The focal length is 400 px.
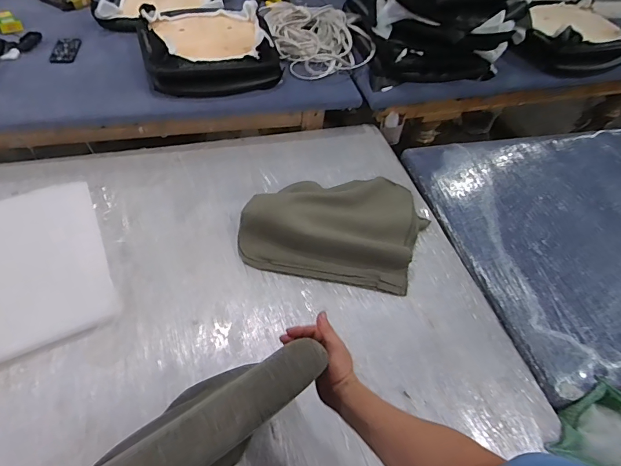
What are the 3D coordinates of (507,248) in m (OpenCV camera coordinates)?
(0.570, 0.046, 1.174)

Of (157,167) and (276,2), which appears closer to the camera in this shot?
(157,167)

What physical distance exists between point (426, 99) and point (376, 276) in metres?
0.806

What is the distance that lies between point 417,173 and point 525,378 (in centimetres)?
71.2

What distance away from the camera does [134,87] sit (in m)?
1.352

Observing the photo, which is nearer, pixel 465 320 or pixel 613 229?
pixel 465 320

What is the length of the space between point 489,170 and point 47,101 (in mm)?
1493

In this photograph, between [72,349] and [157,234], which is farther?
[157,234]

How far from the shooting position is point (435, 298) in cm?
106.5

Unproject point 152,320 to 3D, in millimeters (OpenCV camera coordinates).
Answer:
(-382, 212, 958)

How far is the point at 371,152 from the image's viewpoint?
1.424 metres

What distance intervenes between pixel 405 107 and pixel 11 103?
4.363ft

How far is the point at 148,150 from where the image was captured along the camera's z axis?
1.377 meters

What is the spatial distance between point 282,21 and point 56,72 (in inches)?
34.31

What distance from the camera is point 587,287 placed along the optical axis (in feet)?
3.582

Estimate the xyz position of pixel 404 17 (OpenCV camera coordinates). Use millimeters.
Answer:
(327, -751, 1407)

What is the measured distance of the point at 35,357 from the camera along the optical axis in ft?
2.905

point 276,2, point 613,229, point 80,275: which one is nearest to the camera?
point 80,275

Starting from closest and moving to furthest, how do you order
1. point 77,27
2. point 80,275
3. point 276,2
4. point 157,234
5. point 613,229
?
point 80,275 → point 157,234 → point 613,229 → point 77,27 → point 276,2

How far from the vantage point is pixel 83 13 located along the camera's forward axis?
1.648 m

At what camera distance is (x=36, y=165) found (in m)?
1.253

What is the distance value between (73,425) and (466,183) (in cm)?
127.8

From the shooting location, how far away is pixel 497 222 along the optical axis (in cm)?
122.8
